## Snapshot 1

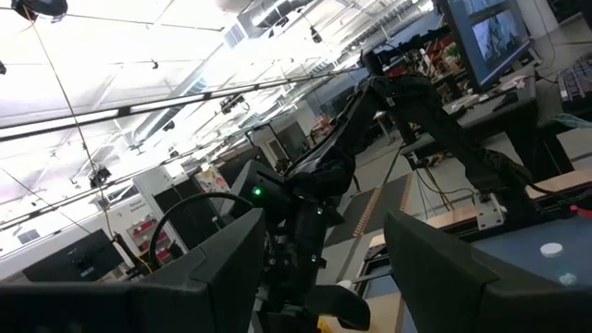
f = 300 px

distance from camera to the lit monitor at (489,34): 38 inches
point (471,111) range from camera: 43 inches
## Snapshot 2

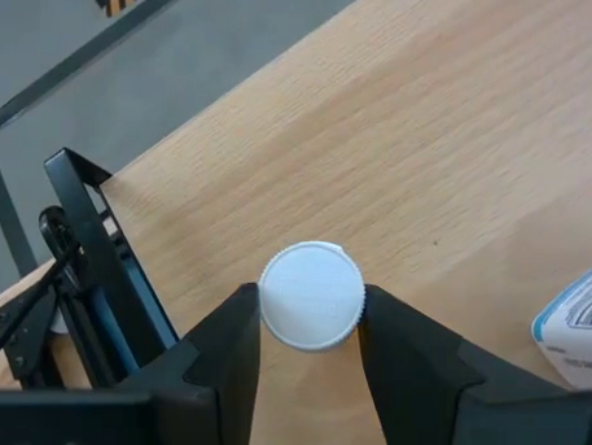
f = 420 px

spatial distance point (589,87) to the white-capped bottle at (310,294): 6 inches
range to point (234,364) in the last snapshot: 3 inches
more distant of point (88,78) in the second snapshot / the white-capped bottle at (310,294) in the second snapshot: point (88,78) in the second snapshot
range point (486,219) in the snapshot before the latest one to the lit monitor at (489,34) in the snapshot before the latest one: 26 inches
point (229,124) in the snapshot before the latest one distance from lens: 194 inches
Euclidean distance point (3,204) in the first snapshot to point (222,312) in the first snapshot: 203 inches
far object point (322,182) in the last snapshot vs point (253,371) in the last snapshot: point (322,182) in the last snapshot
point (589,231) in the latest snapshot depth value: 6 inches
